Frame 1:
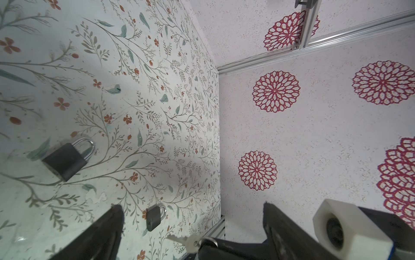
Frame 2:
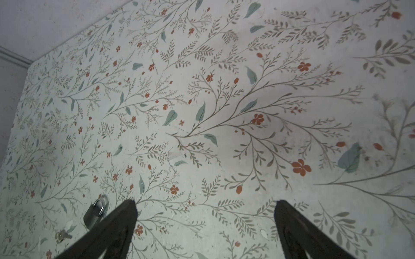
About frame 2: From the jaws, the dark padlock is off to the left as seen in the photo.
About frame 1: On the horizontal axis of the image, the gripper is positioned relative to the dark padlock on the right.
